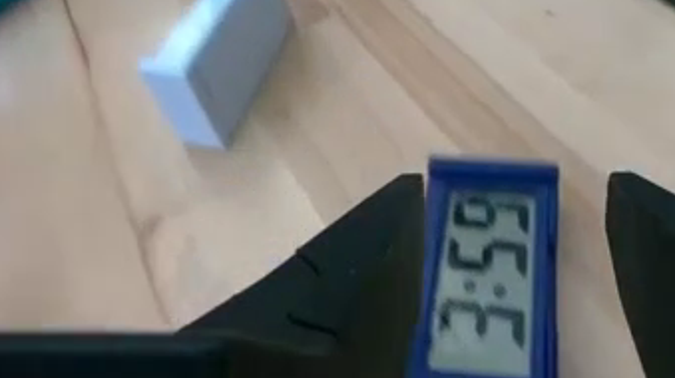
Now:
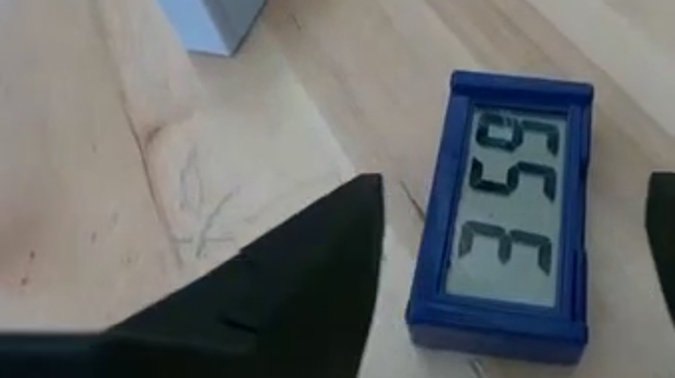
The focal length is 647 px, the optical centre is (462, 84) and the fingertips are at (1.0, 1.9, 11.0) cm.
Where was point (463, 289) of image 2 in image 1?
[444, 364]
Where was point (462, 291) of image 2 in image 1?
[444, 366]
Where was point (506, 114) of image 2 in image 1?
[480, 194]
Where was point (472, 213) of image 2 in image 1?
[451, 291]
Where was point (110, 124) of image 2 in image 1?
[110, 219]
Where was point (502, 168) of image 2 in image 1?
[477, 246]
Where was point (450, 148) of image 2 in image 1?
[430, 228]
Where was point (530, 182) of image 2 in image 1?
[503, 258]
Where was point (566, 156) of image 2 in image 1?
[536, 232]
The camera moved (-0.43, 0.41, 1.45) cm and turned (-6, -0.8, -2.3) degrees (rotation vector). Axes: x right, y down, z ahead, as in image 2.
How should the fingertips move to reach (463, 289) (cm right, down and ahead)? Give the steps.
Match in image 1: (444, 364)
Lens distortion: small
Corrected for the turn = (444, 364) rotated by (6, 0.8, 2.3) degrees = (444, 286)
Parallax in x = 444 − 463 = -19 px
Pixels from centre = 444 − 462 = -18 px
Depth = (focal length × move right − pixels from centre × move ahead) / parallax = (647 × (-0.43) − (-18) × 1.45) / (-19) = (-278.21 − (-26.1)) / (-19) = -252.11 / (-19) = 13.3 cm
Right of the camera = (x − centre x) × depth / focal length = (463 − 462) × 13.3 / 647 = 0.0 cm
Down from the camera = (y − centre y) × depth / focal length = (289 − 84) × 13.3 / 647 = 4.2 cm
Offset = (right, down, depth) − fingertips = (0.0, 4.2, 13.3) − (1.0, 1.9, 11.0) = (-1.0, 2.3, 2.3) cm
Between the fingers? no
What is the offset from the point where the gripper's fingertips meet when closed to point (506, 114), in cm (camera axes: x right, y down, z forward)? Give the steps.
Match in image 1: (480, 194)
Lens distortion: small
Corrected for the turn = (480, 194) rotated by (6, 0.8, 2.3) degrees = (486, 126)
Parallax in x = 486 − 506 = -20 px
Pixels from centre = 486 − 462 = 24 px
Depth = (focal length × move right − pixels from centre × move ahead) / parallax = (647 × (-0.43) − 24 × 1.45) / (-20) = (-278.21 − 34.8) / (-20) = -313.01 / (-20) = 15.7 cm
Right of the camera = (x − centre x) × depth / focal length = (506 − 462) × 15.7 / 647 = 1.1 cm
Down from the camera = (y − centre y) × depth / focal length = (114 − 84) × 15.7 / 647 = 0.7 cm
Offset = (right, down, depth) − fingertips = (1.1, 0.7, 15.7) − (1.0, 1.9, 11.0) = (0.1, -1.2, 4.7) cm
Between the fingers? no
